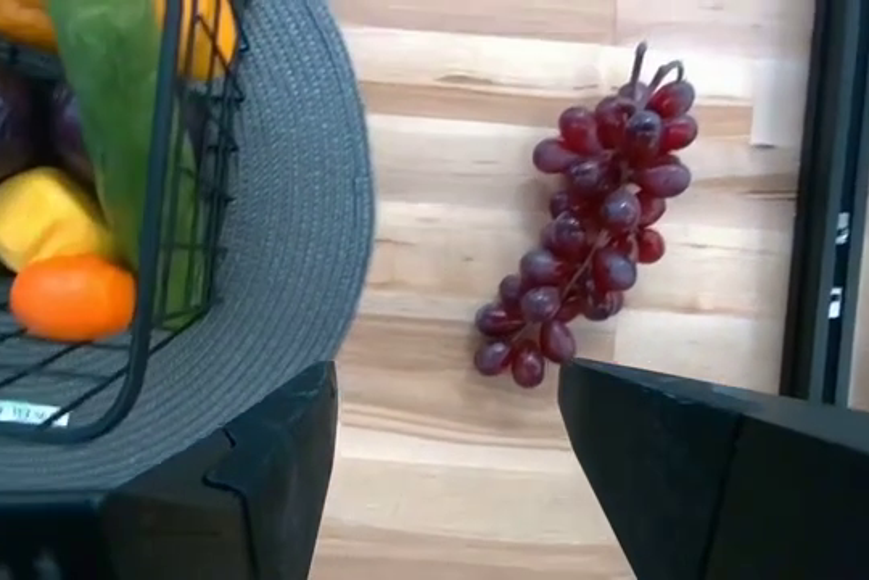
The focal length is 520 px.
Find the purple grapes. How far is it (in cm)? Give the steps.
Position in the image: (594, 227)
Opposite edges: (530, 386), (642, 84)
Apparent size = sqrt((642 - 530)**2 + (386 - 84)**2) = 322 px
Physical size ~ 15.1 cm
Depth = focal length * physical size / apparent size = 520 * 15.1 / 322 = 24.4 cm
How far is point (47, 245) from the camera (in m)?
0.220
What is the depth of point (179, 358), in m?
0.270
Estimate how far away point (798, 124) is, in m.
0.267
